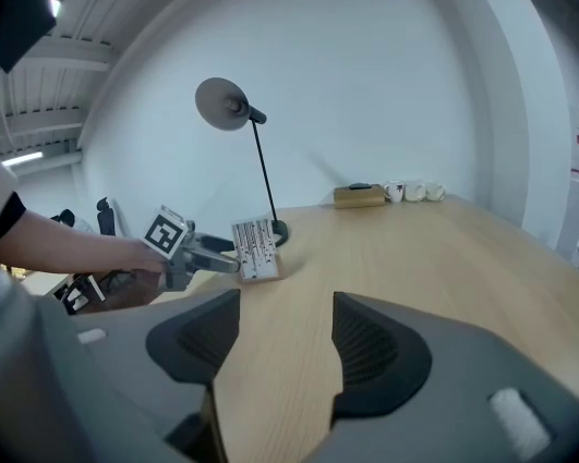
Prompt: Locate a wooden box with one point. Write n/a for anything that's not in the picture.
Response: (361, 194)

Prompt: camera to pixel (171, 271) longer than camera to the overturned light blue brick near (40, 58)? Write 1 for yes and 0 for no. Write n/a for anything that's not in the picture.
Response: n/a

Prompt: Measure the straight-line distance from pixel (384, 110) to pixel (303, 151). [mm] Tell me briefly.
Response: ~443 mm

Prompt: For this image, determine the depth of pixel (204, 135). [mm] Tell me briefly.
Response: I'd estimate 890 mm.

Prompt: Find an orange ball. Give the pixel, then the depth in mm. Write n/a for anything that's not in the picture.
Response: n/a

